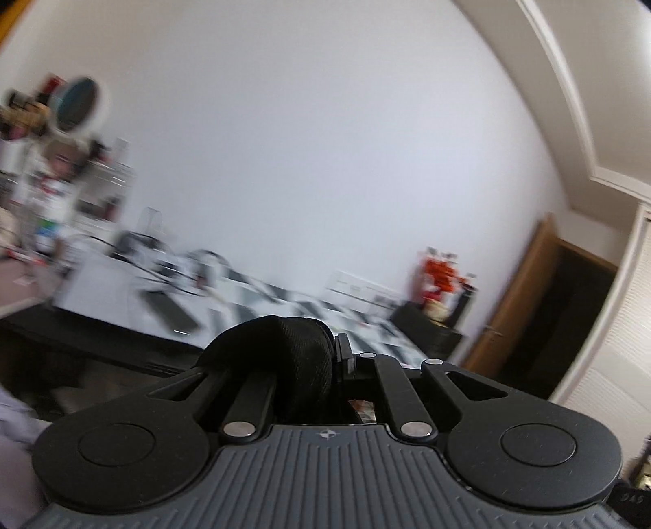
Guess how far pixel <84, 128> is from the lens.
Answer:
About 57.5 cm.
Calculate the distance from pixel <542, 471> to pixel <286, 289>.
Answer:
About 118.3 cm.
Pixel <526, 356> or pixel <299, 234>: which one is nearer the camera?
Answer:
Pixel <299, 234>.
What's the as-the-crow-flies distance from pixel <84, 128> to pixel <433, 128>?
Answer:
About 134.6 cm.
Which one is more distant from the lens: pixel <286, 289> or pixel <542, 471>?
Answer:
Pixel <286, 289>.
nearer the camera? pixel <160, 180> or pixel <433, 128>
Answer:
Pixel <160, 180>.
